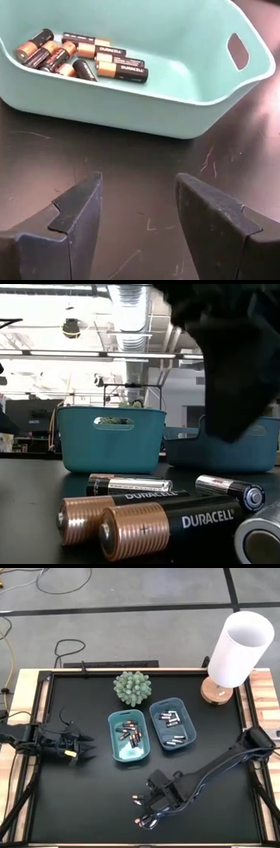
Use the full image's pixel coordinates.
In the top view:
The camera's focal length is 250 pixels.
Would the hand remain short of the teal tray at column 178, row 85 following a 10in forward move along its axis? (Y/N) N.
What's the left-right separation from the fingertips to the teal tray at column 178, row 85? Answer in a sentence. Relative to the jaws, the side-to-side position of the teal tray at column 178, row 85 is 2.2in right.
